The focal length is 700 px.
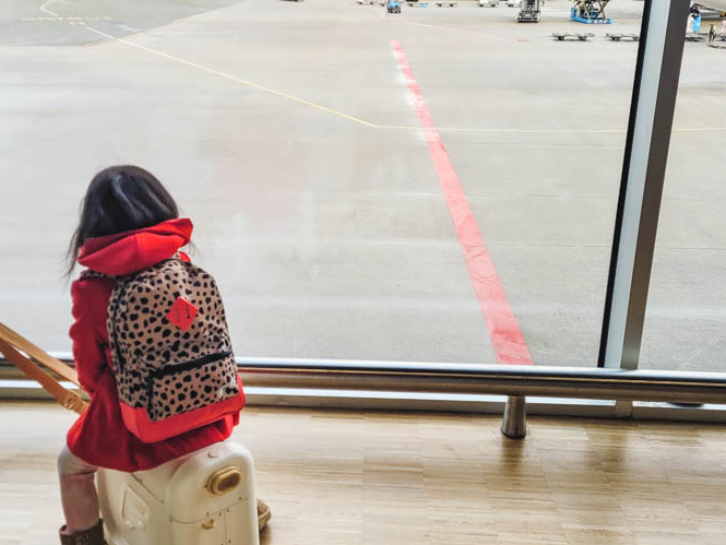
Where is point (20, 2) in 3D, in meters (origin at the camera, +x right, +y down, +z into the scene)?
(-1.75, -1.37, 3.47)

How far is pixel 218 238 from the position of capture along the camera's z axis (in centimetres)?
347

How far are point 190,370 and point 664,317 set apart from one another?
2.59 meters

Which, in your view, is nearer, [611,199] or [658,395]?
[658,395]

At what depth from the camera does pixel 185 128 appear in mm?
4076

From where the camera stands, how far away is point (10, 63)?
364cm

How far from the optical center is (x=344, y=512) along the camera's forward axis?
2.14 metres

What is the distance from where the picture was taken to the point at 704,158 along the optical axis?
4461 millimetres

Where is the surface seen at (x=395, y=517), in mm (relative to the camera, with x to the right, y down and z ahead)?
(97, 737, 2128)

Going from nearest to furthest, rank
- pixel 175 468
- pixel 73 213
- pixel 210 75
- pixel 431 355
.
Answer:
pixel 175 468 → pixel 431 355 → pixel 73 213 → pixel 210 75

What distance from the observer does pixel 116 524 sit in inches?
72.3

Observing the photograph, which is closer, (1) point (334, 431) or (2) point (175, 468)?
(2) point (175, 468)

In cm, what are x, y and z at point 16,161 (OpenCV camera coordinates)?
(-187, -60, 369)

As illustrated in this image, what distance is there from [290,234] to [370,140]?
1.09 m

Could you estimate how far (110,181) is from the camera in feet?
4.68

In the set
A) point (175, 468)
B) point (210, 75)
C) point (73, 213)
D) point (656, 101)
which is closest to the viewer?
point (175, 468)

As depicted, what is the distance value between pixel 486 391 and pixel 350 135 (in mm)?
2388

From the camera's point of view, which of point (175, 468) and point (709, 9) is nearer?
point (175, 468)

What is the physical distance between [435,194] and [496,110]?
1306 mm

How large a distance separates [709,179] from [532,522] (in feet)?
9.83

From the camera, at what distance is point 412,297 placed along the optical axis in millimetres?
3353

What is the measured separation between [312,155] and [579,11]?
4908 mm

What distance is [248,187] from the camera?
3.82 meters
